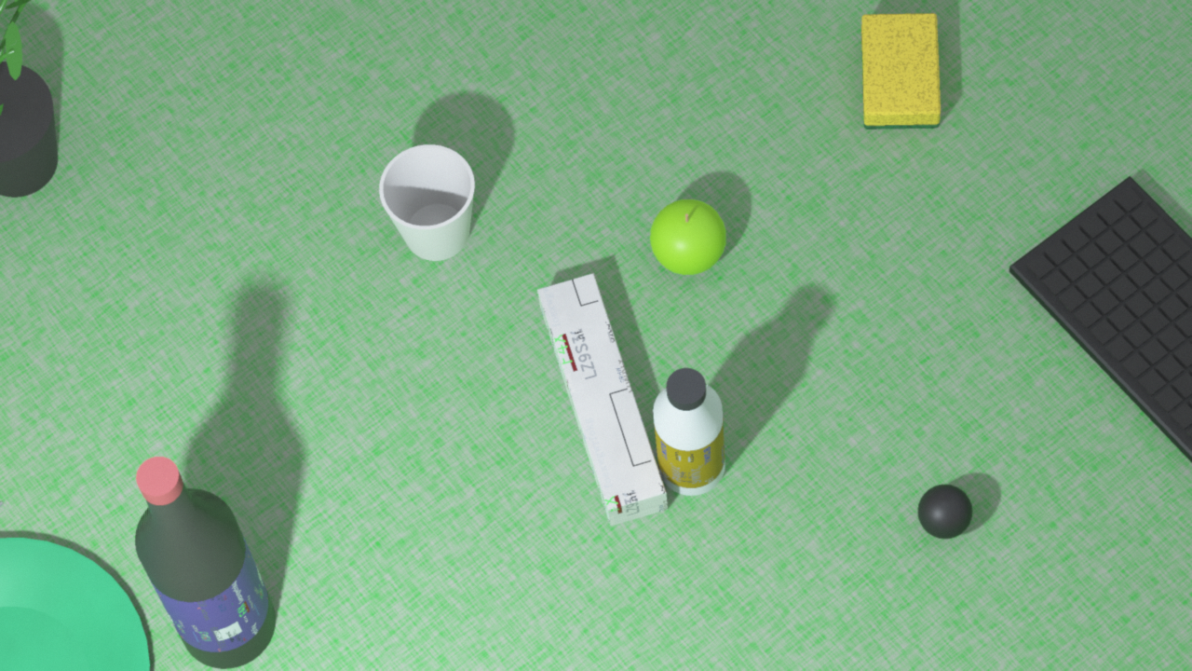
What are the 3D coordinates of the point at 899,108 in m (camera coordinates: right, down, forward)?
(0.251, -0.188, 2.574)

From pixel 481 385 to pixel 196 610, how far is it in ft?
1.102

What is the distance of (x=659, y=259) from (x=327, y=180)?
29.7cm

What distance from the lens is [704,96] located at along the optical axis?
262.1 centimetres

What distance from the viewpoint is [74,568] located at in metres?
2.450

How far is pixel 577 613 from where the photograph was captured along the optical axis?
2.431m

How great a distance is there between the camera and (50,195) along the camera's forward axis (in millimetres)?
2616

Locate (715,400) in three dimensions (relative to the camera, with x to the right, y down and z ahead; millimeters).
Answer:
(91, 49, 2374)

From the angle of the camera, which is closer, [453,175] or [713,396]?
[713,396]

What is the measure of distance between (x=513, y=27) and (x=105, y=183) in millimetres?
370

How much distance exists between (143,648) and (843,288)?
2.073ft

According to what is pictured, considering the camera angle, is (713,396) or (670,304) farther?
(670,304)

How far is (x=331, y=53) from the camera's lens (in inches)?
104.70

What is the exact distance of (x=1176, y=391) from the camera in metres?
2.467

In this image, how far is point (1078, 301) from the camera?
250.2 centimetres

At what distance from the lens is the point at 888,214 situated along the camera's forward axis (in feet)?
8.411
